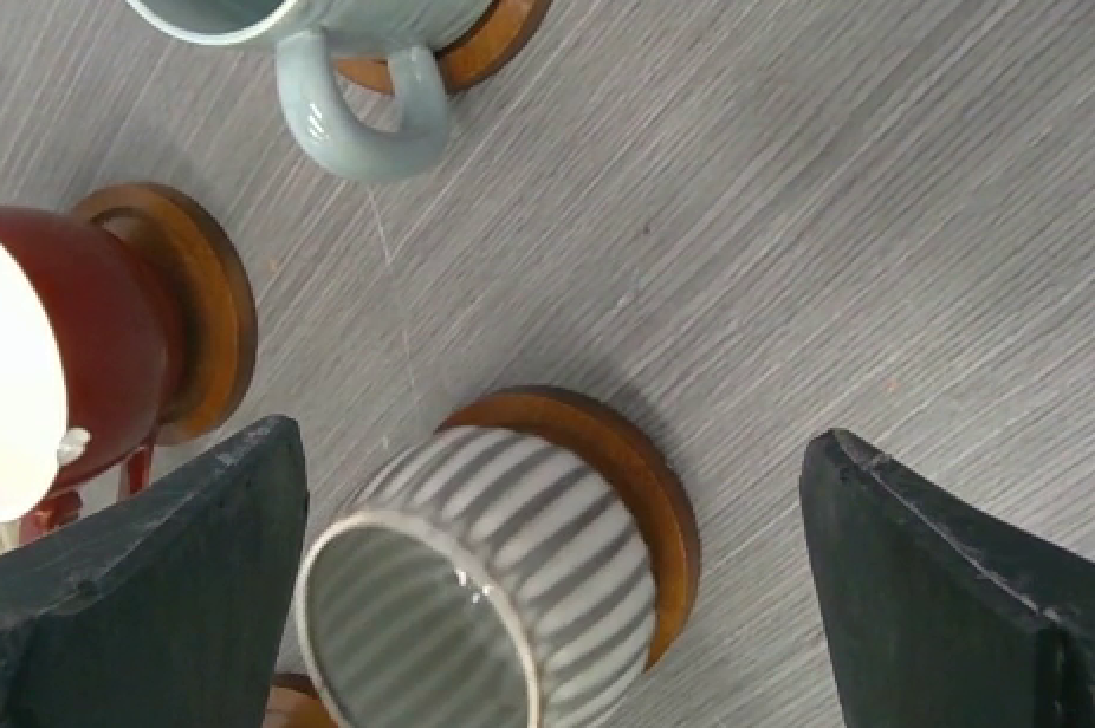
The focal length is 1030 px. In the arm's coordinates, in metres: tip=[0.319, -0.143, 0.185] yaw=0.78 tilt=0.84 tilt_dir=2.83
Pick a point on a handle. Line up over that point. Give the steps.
Handle: at (372, 157)
Spot straight below the gripper: (824, 305)
Error right in the picture ≈ -0.106 m
Error up in the picture ≈ 0.043 m
Picture right, in the arm's axes = (cos(yaw), sin(yaw)) = (cos(0.78), sin(0.78)) = (0.711, 0.703)
Picture up, in the arm's axes = (-sin(yaw), cos(yaw)) = (-0.703, 0.711)
Move = error right × picture right + error up × picture up = -0.106 × (0.711, 0.703) + 0.043 × (-0.703, 0.711) = (-0.106, -0.044) m
Target = tip + move = (0.319, -0.143) + (-0.106, -0.044) = (0.213, -0.187) m
Length of the move = √((-0.106)² + (-0.044)²) = 0.115 m
Lined up to begin with (within 0.02 m)? 0.115 ≥ 0.02, so no
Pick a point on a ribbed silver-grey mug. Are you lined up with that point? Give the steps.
Ribbed silver-grey mug: at (476, 577)
Spot straight below the gripper: (824, 305)
Error right in the picture ≈ -0.069 m
Error up in the picture ≈ -0.065 m
Picture right, in the arm's axes = (cos(yaw), sin(yaw)) = (cos(0.78), sin(0.78)) = (0.711, 0.703)
Picture up, in the arm's axes = (-sin(yaw), cos(yaw)) = (-0.703, 0.711)
Move = error right × picture right + error up × picture up = -0.069 × (0.711, 0.703) + (-0.065) × (-0.703, 0.711) = (-0.003, -0.095) m
Target = tip + move = (0.319, -0.143) + (-0.003, -0.095) = (0.316, -0.238) m
Length of the move = √((-0.003)² + (-0.095)²) = 0.095 m
Lined up (within 0.02 m)? 0.095 ≥ 0.02, so no
